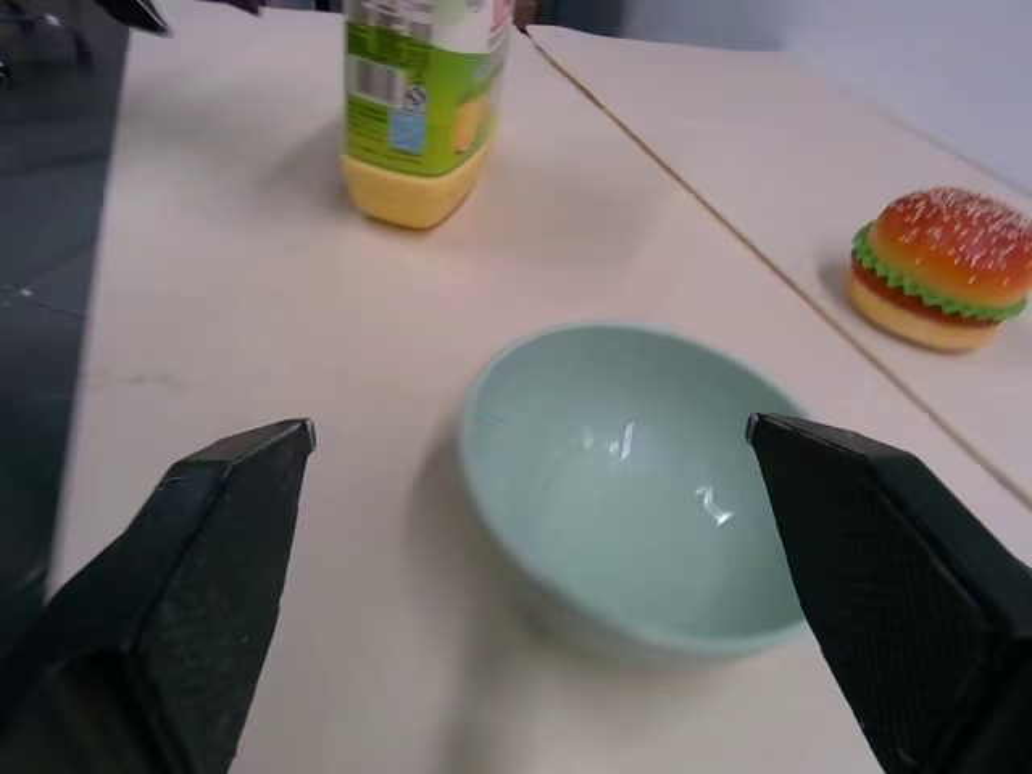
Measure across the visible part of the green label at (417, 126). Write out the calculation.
Physical size: about 6.2 cm
Edges: (412, 174), (426, 41)
Apparent size = sqrt((426 - 412)^2 + (174 - 41)^2) = 134 px
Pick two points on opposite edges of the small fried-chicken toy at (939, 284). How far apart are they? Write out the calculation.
Physical size: about 9.8 cm
Edges: (932, 347), (951, 188)
Apparent size = sqrt((951 - 932)^2 + (347 - 188)^2) = 160 px
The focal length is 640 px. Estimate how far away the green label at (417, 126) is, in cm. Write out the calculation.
Distance = focal length * physical size / apparent size = 640 * 6.2 / 134 = 29.6 cm
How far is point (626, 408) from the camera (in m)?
0.25
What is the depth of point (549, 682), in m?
0.19
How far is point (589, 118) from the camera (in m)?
0.54
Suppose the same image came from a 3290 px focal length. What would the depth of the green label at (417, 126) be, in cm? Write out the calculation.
Distance = focal length * physical size / apparent size = 3290 * 6.2 / 134 = 152.2 cm
